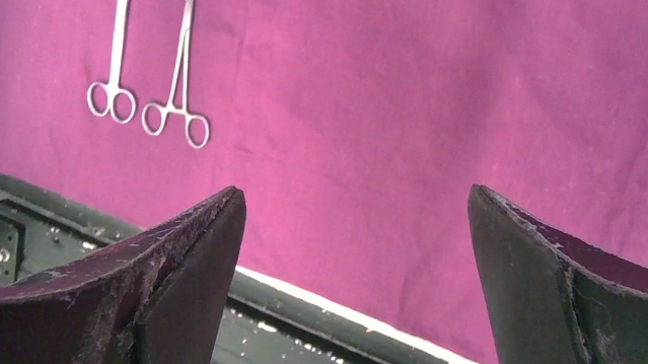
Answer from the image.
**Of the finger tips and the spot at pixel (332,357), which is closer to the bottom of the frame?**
The spot at pixel (332,357) is nearer the bottom of the frame than the finger tips.

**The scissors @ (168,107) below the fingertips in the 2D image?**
No.

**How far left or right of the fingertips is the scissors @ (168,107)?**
Centering the tool tip on the scissors @ (168,107) calls for a sideways translation of 16.8 centimetres left.

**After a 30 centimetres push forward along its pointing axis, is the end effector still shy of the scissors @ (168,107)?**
No.

